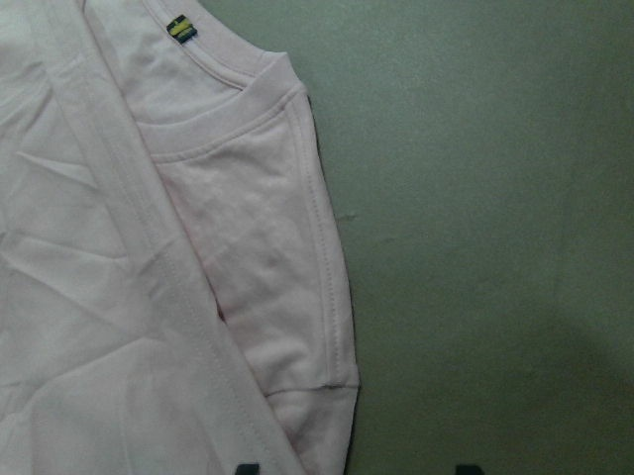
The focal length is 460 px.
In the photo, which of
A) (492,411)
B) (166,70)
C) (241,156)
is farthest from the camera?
(166,70)

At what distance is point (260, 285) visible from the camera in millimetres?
200

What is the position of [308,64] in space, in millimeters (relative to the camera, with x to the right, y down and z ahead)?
(-5, -82, 220)

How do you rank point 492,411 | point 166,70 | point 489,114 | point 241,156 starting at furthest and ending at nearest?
point 166,70, point 241,156, point 489,114, point 492,411

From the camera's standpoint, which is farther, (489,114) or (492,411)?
(489,114)

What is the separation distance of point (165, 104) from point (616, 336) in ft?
0.731

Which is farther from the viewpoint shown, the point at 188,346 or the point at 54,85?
the point at 54,85

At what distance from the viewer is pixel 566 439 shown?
6.20 inches

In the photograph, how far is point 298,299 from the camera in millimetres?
193

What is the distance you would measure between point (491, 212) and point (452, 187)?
19 mm

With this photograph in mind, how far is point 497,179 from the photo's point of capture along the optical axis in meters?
0.184

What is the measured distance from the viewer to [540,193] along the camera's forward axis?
0.585 feet

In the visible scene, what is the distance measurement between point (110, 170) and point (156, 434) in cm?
12.8

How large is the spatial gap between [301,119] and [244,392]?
4.82 inches

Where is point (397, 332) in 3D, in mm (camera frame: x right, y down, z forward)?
(31, 38, 181)

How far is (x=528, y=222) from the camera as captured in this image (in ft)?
0.581

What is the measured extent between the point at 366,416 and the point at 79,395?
0.132 m

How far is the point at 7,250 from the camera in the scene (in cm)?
24.1

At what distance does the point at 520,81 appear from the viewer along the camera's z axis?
0.191 m

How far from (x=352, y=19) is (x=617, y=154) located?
130 millimetres

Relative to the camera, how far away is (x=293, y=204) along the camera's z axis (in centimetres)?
20.4

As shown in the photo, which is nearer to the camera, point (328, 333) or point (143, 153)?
point (328, 333)

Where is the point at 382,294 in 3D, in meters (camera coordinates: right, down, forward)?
(0.026, 0.024, 0.186)
